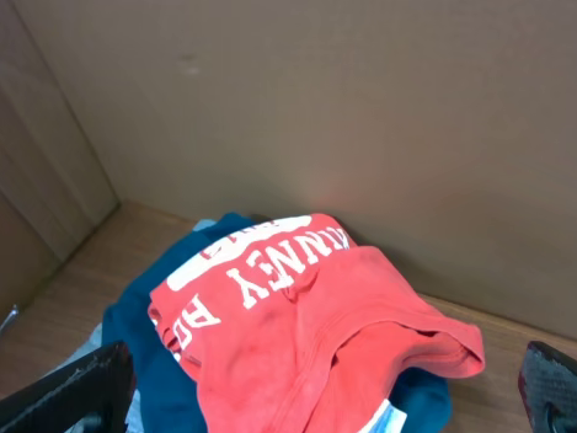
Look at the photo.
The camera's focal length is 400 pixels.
Compared with the fingertips, the red cloth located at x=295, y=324 sits off to the side by twenty-six millimetres to the left.
Counting only the direction the gripper points, the red cloth is ahead of the jaw tips by one hundred seventy-one millimetres.
